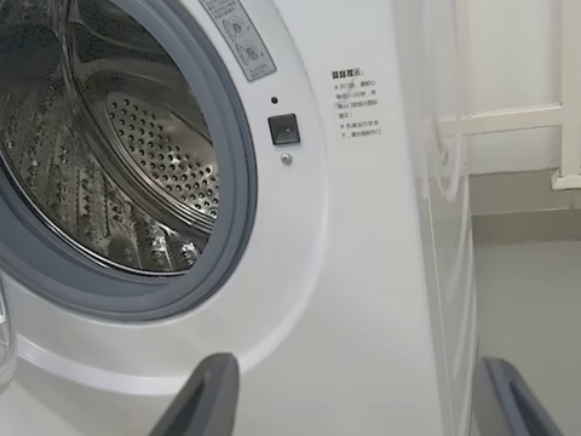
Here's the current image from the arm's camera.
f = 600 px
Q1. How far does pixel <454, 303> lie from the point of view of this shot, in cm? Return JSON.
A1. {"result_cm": 59.4}

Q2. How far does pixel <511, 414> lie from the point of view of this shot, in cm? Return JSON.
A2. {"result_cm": 8.5}

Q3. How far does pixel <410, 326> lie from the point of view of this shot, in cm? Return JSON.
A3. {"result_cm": 47.2}

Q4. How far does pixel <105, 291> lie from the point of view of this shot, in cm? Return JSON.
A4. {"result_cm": 60.2}

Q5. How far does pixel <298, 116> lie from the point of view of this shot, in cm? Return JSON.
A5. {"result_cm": 44.7}

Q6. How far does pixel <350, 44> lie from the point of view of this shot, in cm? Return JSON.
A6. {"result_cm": 39.8}

